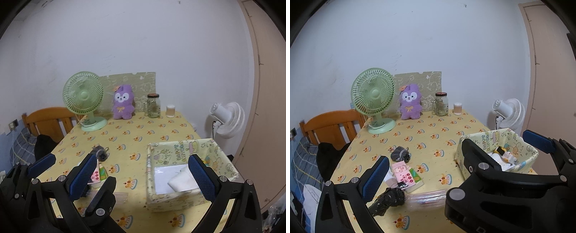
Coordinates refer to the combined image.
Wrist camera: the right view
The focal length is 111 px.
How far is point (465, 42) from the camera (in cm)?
61.3
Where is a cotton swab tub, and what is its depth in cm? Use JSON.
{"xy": [457, 108], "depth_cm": 68.5}
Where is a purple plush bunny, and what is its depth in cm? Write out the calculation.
Position in the image: (410, 102)
Endpoints: (399, 102), (420, 101)
Size in the image = √((420 − 399)² + (102 − 101)²) = 21 px
True size ≈ 12.6 cm
Distance = focal length × true size / size in the image = 111 × 12.6 / 21 = 66.6 cm
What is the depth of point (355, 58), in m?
0.50
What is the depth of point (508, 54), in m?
0.69
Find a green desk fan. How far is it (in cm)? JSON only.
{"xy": [374, 100], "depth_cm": 41.1}
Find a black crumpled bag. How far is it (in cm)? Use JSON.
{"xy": [390, 198], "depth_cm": 19.2}
